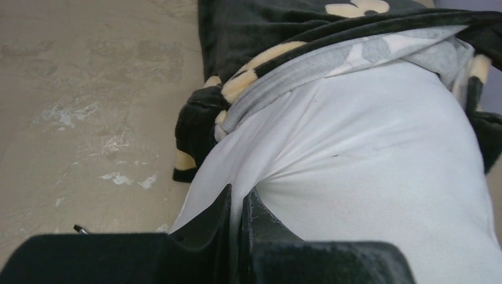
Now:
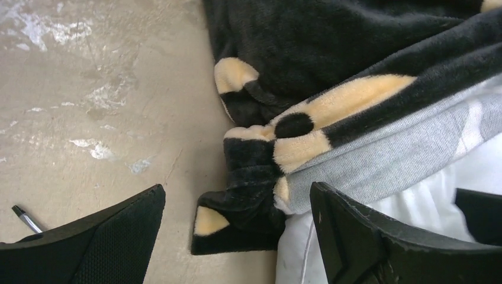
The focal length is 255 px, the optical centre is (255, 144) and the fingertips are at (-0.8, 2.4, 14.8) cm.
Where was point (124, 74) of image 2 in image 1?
[123, 126]
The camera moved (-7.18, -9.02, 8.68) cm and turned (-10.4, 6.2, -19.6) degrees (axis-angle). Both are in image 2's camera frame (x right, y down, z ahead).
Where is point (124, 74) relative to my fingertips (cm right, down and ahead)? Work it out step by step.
Same point in image 1: (123, 126)
Lens distortion: small
Corrected for the turn = (123, 126) rotated by (10.4, -6.2, 19.6) degrees = (103, 22)
Parallax in y = 22 - 74 = -52 px
Pixels from centre = 22 - 144 = -122 px
Depth = (focal length · move down - pixels from centre · move ahead) / parallax = (255 · (-9.02) - (-122) · 8.68) / (-52) = (-2300.1 - (-1058.96)) / (-52) = -1241.14 / (-52) = 23.9 cm
Right of the camera = (x - centre x) · depth / focal length = (124 - 255) · 23.9 / 255 = -12.3 cm
Down from the camera = (y - centre y) · depth / focal length = (74 - 144) · 23.9 / 255 = -6.6 cm
Offset = (right, down, depth) - fingertips = (-12.3, -6.6, 23.9) - (-0.8, 2.4, 14.8) = (-11.5, -9.0, 9.1) cm
Between the fingers? no
